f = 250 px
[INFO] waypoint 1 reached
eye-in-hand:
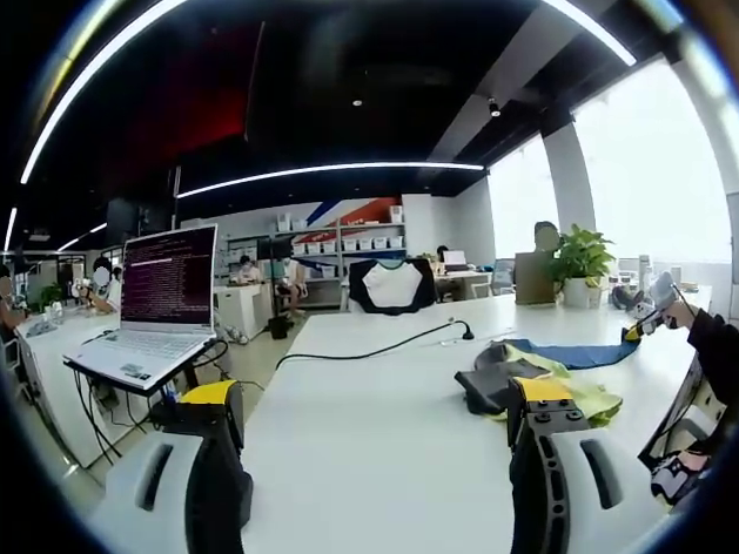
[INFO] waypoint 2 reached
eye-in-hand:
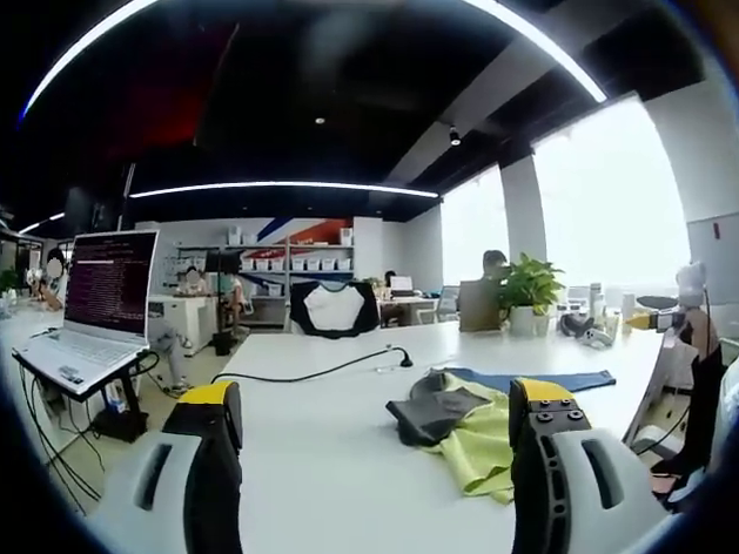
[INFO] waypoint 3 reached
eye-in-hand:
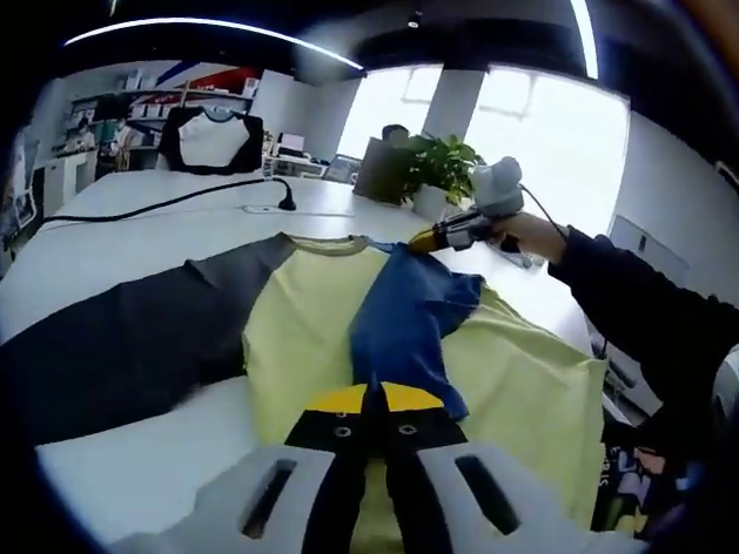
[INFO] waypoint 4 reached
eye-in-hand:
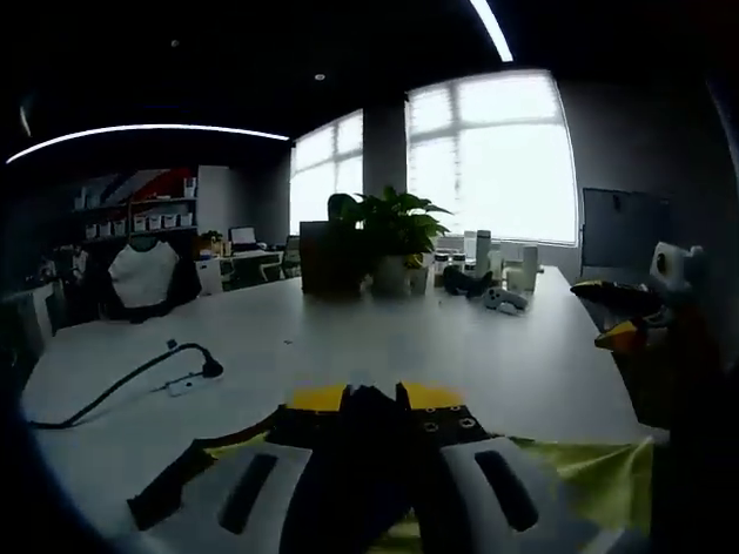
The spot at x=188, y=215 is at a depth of 12.0 ft.
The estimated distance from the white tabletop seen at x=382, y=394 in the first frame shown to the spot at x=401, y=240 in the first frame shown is 16.5 ft.
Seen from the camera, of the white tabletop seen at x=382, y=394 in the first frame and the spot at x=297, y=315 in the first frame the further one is the spot at x=297, y=315 in the first frame.
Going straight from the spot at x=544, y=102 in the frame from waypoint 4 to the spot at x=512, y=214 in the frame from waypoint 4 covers 4.0 ft.
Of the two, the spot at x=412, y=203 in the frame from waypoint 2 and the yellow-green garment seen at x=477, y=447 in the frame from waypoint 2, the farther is the spot at x=412, y=203 in the frame from waypoint 2.
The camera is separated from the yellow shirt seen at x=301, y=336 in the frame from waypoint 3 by 0.5 ft.
